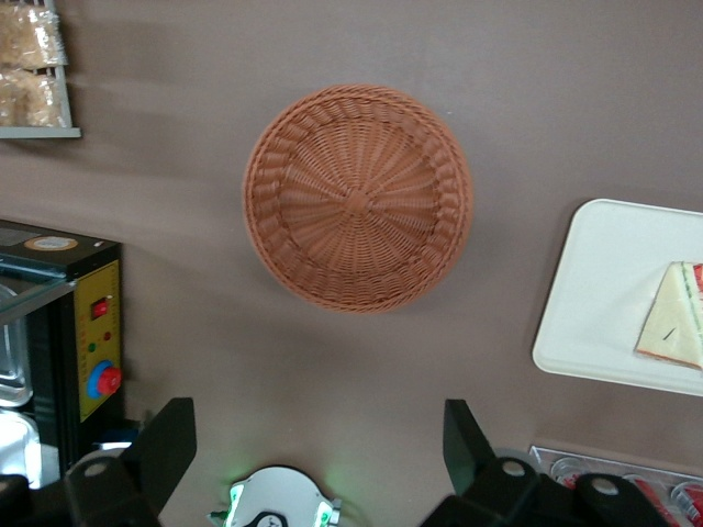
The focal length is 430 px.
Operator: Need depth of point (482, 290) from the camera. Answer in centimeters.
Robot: 61.9
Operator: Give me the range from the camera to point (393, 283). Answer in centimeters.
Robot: 59.6
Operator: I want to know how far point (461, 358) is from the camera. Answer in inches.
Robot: 25.9
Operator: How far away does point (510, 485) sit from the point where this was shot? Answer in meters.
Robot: 0.098
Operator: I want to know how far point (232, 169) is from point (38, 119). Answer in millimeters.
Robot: 251
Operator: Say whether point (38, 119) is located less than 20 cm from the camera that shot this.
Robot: No.
